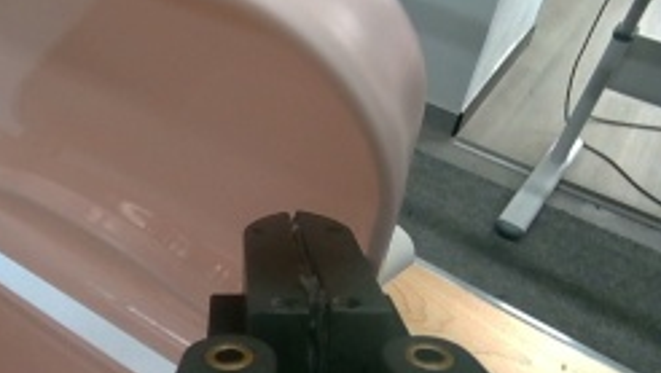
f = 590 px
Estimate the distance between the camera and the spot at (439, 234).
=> 1.43 metres
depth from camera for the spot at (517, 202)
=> 1.50 metres
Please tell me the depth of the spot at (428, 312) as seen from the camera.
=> 0.43 metres
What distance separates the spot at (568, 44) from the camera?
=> 2.30 metres
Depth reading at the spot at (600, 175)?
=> 1.70 metres
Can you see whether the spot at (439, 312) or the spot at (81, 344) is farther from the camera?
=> the spot at (439, 312)
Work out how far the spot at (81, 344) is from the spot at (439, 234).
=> 1.27 metres
